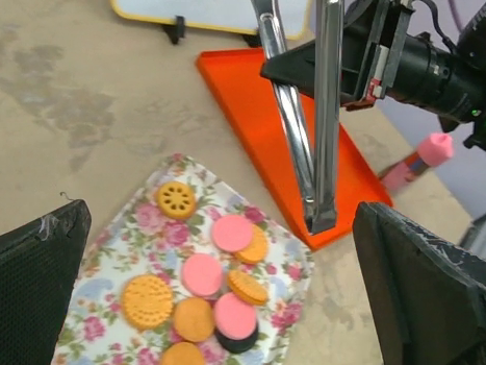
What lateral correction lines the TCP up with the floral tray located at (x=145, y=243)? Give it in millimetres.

101 mm left

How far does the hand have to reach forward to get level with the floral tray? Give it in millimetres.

~140 mm

